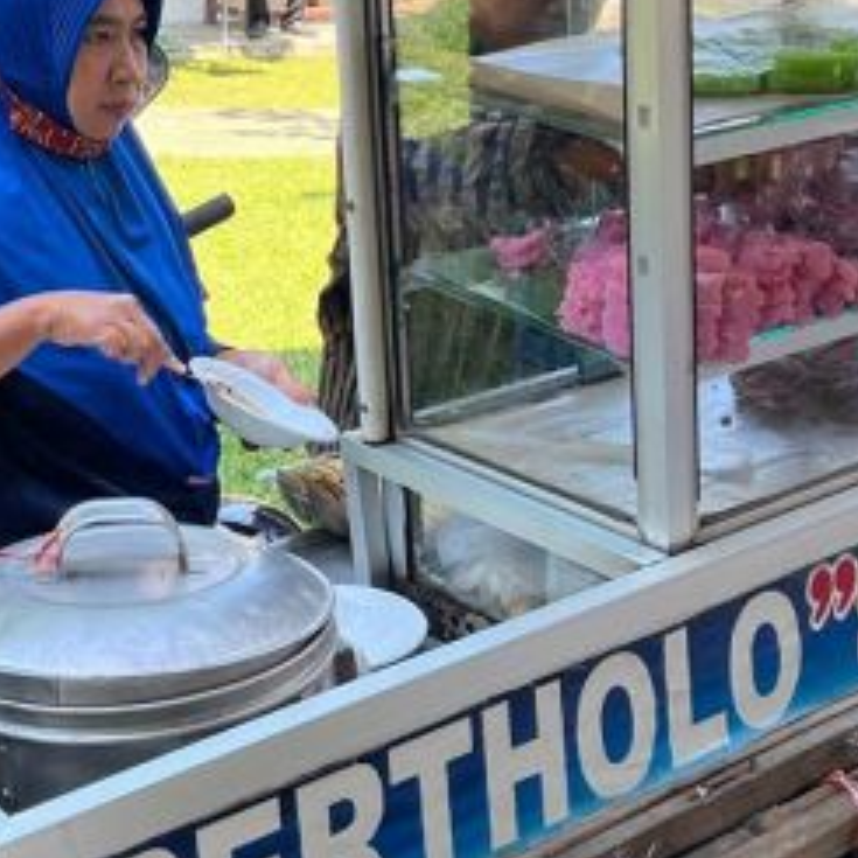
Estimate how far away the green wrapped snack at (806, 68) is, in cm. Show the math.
Edge pixels: (767, 72), (854, 72)
Physical span ~ 10.8 cm
Span in the image = 854 - 767 = 87 px
Focal length ~ 1890 px
Depth = focal length * physical span / span in the image = 1890 * 10.8 / 87 = 234.6 cm
